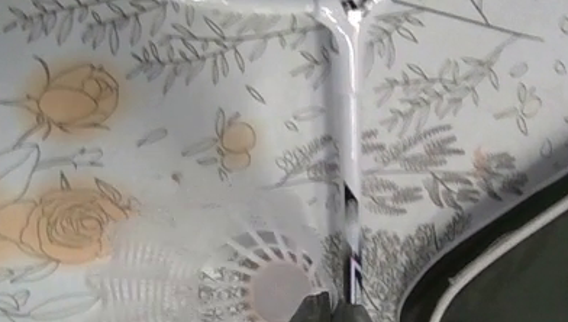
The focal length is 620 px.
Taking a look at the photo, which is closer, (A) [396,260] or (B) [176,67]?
(B) [176,67]

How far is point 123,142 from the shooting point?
0.173 m

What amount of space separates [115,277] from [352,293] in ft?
0.262

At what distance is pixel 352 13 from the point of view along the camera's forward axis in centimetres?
16.0

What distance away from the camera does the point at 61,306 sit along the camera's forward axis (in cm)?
19.4

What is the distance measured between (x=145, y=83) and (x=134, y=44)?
1.1 cm

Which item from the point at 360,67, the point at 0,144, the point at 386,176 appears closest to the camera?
the point at 0,144

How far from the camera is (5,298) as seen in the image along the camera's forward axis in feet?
0.608

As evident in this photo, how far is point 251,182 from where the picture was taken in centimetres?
19.3

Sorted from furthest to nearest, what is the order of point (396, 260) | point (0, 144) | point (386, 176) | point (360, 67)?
point (396, 260)
point (386, 176)
point (360, 67)
point (0, 144)

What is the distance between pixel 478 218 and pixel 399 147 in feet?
0.187

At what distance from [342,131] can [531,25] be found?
2.81 inches

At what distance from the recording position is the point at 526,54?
8.03 inches

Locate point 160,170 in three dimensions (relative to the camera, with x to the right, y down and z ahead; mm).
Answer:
(-34, 3, 181)

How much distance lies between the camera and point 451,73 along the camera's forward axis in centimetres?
19.7

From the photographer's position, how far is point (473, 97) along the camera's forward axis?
0.205 meters

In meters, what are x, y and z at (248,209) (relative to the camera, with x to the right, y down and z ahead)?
(-0.011, 0.016, 0.198)

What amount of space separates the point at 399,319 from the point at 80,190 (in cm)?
14.1

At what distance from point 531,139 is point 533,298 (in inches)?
2.71

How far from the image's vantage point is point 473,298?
0.230m

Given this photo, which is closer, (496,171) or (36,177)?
(36,177)

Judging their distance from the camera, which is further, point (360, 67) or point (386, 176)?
point (386, 176)

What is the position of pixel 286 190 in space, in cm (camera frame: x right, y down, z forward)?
(0.1, 1.0, 19.9)
